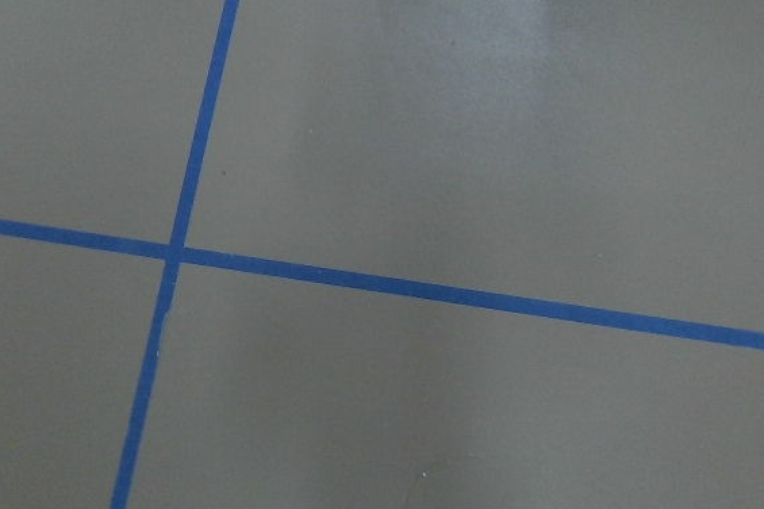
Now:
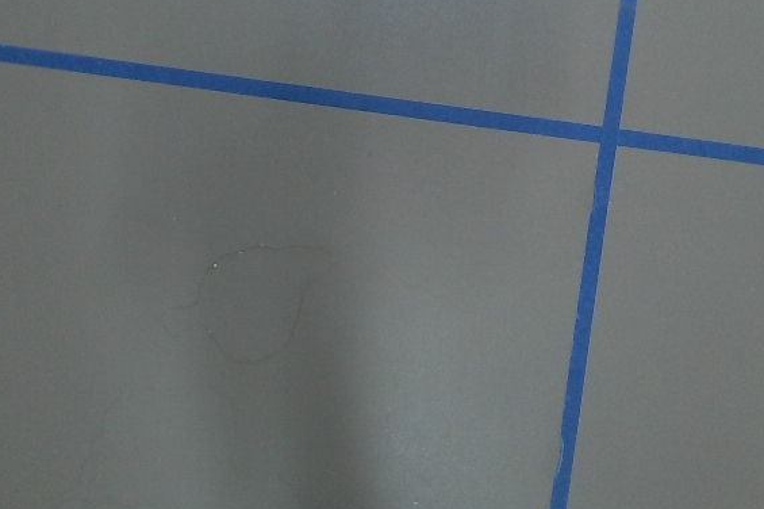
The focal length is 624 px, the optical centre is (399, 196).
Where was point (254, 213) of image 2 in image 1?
[462, 422]
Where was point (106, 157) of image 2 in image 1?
[320, 362]
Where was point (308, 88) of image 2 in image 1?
[515, 297]
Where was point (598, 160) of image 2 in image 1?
out of view
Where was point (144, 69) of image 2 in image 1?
[358, 278]
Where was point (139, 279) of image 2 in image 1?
[348, 487]
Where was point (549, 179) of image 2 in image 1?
[762, 393]
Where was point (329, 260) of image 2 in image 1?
[538, 474]
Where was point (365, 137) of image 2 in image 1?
[572, 346]
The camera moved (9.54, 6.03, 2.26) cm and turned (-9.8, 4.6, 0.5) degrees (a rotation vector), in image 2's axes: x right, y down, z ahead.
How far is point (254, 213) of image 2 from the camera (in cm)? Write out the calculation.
In image 1: (462, 422)
Lens distortion: small
Corrected for the turn = (462, 422) rotated by (9.8, -4.6, -0.5) degrees = (411, 306)
Parallax in x = 411 - 254 = 157 px
Pixels from centre = 411 - 399 = 12 px
Depth = (focal length · move right - pixels from centre · move ahead) / parallax = (624 · 9.54 - 12 · 2.26) / 157 = (5952.96 - 27.12) / 157 = 5925.84 / 157 = 37.7 cm
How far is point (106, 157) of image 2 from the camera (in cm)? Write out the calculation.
In image 1: (320, 362)
Lens distortion: small
Corrected for the turn = (320, 362) rotated by (9.8, -4.6, -0.5) degrees = (273, 254)
Parallax in x = 273 - 106 = 167 px
Pixels from centre = 273 - 399 = -126 px
Depth = (focal length · move right - pixels from centre · move ahead) / parallax = (624 · 9.54 - (-126) · 2.26) / 167 = (5952.96 - (-284.76)) / 167 = 6237.72 / 167 = 37.4 cm
